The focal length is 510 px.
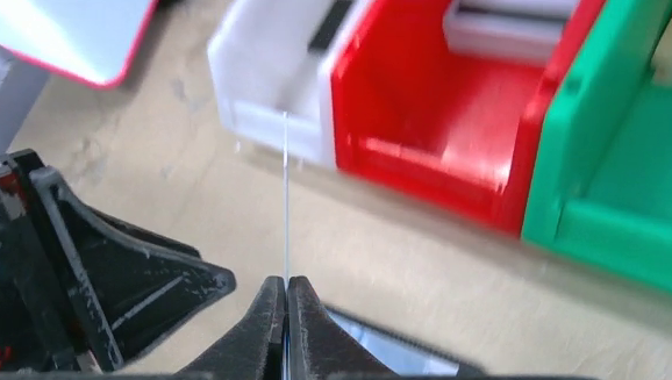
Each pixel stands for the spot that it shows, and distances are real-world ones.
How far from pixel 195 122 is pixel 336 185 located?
0.576 feet

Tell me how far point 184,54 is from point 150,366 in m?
0.310

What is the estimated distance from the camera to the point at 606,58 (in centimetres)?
22.3

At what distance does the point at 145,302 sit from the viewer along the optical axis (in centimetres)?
23.9

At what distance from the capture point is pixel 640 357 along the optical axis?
23.5cm

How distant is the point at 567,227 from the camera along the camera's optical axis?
232mm

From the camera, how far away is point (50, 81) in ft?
2.127

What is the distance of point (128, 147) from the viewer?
0.500m

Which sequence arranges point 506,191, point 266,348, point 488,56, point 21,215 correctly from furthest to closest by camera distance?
point 488,56
point 506,191
point 21,215
point 266,348

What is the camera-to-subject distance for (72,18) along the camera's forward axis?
0.515 meters

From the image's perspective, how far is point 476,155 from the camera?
313mm

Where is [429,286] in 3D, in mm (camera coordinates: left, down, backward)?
(-54, 56, -295)

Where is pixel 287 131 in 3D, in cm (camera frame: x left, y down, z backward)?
(3.3, -3.9, -34.5)

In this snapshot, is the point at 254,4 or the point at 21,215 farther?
the point at 254,4

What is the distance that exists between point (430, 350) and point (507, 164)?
0.375ft

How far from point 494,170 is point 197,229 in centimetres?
23.4

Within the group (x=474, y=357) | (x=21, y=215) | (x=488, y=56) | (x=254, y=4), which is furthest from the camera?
(x=254, y=4)

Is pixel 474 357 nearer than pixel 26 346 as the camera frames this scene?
No

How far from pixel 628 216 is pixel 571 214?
0.83 inches

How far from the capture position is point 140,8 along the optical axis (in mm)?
539

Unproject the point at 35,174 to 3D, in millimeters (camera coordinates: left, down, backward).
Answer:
(122, -6, -196)

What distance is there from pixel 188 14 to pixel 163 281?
0.381 m

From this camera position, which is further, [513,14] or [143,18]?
[143,18]
